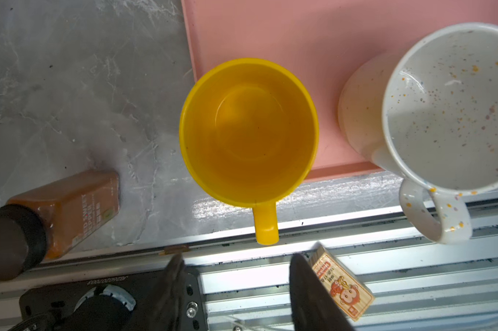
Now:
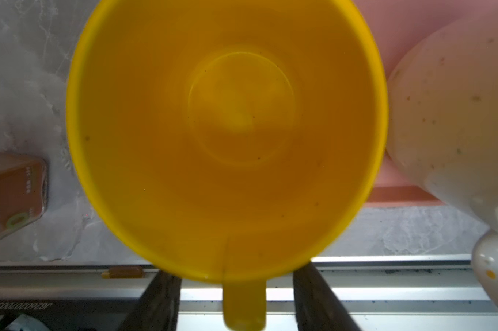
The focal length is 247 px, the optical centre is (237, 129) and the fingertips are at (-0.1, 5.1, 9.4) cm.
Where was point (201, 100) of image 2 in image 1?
[224, 121]
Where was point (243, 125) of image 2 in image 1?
[252, 134]
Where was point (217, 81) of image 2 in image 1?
[233, 107]
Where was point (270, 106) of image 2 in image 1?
[268, 120]
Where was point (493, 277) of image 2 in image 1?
[410, 206]
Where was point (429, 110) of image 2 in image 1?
[355, 114]
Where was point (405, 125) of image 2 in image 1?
[347, 122]
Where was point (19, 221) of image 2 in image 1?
[108, 215]
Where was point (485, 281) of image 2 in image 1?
[405, 209]
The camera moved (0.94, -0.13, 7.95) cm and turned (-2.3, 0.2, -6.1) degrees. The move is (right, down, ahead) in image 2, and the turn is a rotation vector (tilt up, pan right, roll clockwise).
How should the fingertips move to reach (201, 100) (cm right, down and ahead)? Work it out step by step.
Match in image 1: (224, 121)
Lens distortion: small
Corrected for the turn = (224, 121) rotated by (2.3, -0.2, 6.1) degrees = (225, 110)
Disparity in x = 225 - 201 = 24 px
Pixels from centre = 225 - 237 = -12 px
Depth = (focal length * move right - pixels from centre * move ahead) / disparity = (247 * 0.94 - (-12) * 7.95) / 24 = (232.18 - (-95.4)) / 24 = 327.58 / 24 = 13.6 cm
Right of the camera = (x - centre x) * depth / focal length = (201 - 237) * 13.6 / 247 = -2.0 cm
Down from the camera = (y - centre y) * depth / focal length = (100 - 129) * 13.6 / 247 = -1.6 cm
Offset = (right, down, depth) - fingertips = (-2.0, -1.6, 13.6) - (-0.1, 5.1, 9.4) = (-1.9, -6.7, 4.2) cm
Between the fingers? no
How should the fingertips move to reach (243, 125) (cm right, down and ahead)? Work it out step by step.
Match in image 1: (252, 134)
Lens distortion: small
Corrected for the turn = (252, 134) rotated by (2.3, -0.2, 6.1) degrees = (251, 126)
Disparity in x = 251 - 243 = 8 px, too small to triangulate
Depth ~ 14.1 cm
Right of the camera = (x - centre x) * depth / focal length = (243 - 237) * 14.1 / 247 = 0.3 cm
Down from the camera = (y - centre y) * depth / focal length = (125 - 129) * 14.1 / 247 = -0.2 cm
Offset = (right, down, depth) - fingertips = (0.3, -0.2, 14.1) - (-0.1, 5.1, 9.4) = (0.4, -5.3, 4.7) cm
Between the fingers? no
